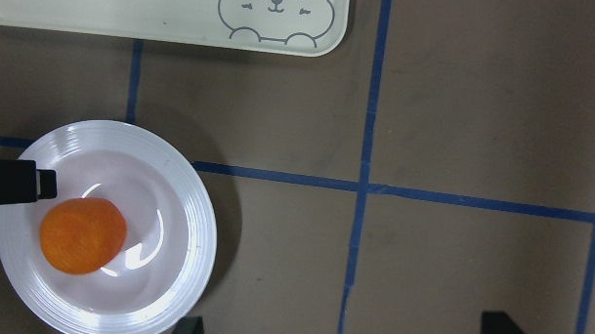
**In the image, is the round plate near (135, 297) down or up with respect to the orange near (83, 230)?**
down

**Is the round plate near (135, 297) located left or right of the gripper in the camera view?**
left

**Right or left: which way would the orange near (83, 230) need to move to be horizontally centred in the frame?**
right

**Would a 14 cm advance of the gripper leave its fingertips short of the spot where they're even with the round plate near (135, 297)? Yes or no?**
Yes

